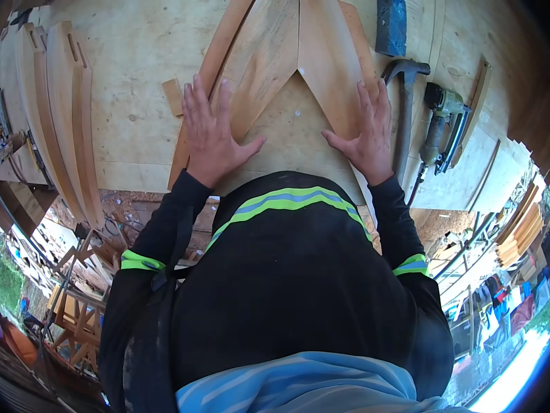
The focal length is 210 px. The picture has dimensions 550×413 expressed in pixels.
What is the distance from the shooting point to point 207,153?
321mm

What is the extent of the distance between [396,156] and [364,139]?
0.558ft

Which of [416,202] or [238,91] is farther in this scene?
[416,202]

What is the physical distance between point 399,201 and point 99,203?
77.8 centimetres

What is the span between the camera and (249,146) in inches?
13.78

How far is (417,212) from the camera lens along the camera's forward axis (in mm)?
1868

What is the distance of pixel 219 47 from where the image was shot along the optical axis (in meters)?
0.267

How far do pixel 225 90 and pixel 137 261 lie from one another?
0.313 m

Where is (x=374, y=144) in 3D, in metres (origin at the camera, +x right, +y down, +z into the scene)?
(0.169, -0.101, 0.315)

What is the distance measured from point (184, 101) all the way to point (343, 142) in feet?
0.928

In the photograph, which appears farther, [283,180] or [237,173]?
[237,173]

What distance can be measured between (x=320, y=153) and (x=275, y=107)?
0.138 m

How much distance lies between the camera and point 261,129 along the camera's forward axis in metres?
0.400

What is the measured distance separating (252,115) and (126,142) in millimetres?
308

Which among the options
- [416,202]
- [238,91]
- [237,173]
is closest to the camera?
[238,91]

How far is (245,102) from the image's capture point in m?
0.325

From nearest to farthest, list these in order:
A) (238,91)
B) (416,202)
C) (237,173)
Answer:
(238,91), (237,173), (416,202)

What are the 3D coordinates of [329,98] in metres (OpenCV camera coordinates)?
(0.098, -0.185, 0.325)

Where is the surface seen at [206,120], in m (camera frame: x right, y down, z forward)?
(-0.107, -0.136, 0.302)

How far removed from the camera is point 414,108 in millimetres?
354

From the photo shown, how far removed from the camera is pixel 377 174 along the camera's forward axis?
1.105 ft

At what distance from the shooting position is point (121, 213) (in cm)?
160.8
